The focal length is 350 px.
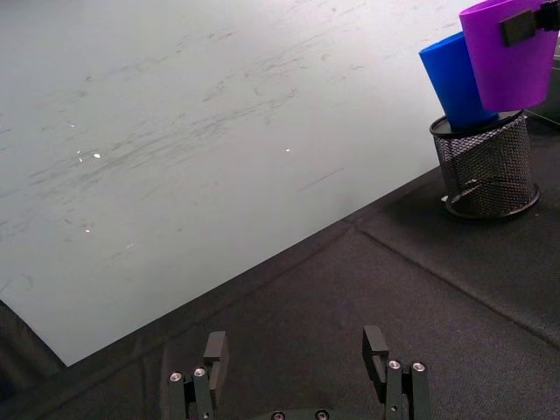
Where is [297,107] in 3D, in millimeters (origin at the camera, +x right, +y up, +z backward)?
(30, 189, -667)

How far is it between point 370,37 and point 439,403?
2.116 feet

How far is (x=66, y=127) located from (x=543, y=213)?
2.179 feet

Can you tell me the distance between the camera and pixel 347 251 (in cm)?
39.3

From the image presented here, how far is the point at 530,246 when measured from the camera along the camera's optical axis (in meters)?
0.301

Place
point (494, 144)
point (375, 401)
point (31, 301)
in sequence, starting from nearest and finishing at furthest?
1. point (375, 401)
2. point (494, 144)
3. point (31, 301)

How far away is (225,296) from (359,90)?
1.634ft

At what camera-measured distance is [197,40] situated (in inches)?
22.88

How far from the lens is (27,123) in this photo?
544 mm

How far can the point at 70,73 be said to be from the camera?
1.777 feet

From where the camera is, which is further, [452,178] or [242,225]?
[242,225]

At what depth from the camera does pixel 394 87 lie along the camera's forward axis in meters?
0.717

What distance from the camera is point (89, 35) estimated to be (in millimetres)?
535

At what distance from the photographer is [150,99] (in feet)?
1.923

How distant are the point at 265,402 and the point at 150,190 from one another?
1.535 feet

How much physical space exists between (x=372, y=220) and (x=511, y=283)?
17.6cm

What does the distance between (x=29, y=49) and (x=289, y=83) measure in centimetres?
41.8

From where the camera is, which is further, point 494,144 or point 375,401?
point 494,144

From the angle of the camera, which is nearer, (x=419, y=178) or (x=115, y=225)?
(x=419, y=178)

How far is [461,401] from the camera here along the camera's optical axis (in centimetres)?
21.3

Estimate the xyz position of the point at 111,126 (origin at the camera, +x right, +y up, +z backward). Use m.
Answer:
(-0.288, 0.133, -0.581)

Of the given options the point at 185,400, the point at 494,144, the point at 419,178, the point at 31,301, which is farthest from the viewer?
the point at 31,301

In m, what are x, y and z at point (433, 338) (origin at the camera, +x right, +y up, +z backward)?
(0.115, -0.101, -0.259)
